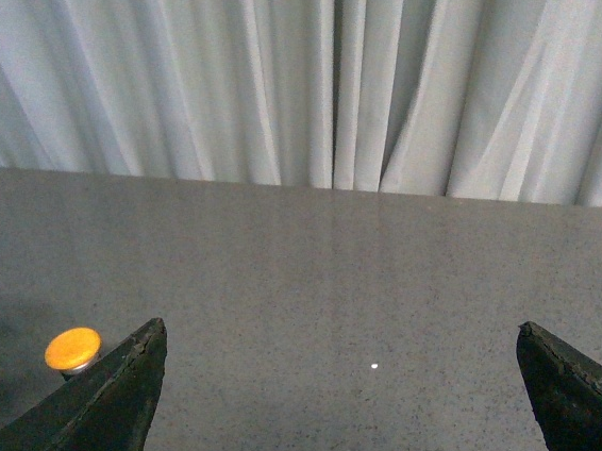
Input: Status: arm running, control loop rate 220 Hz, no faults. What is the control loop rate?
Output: 220 Hz
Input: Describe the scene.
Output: A dark grey, speckled flat surface stretches back to a pale, pleated curtain. On the left stands a small object with a round orange top and a dark lower part, partly hidden by a dark gripper finger. A second dark finger is at the lower right, and a tiny white spot lies on the surface between them.
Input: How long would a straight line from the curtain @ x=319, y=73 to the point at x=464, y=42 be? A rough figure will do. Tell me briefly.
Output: Looks like 19 centimetres.
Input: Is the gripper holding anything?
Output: No, there is nothing held between its fingers.
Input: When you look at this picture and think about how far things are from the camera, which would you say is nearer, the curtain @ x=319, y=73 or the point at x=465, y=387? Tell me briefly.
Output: Closer: the point at x=465, y=387
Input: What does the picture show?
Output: A gripper's two dark fingers are over a grey surface, with a small orange-topped object at the left and a pale curtain behind.
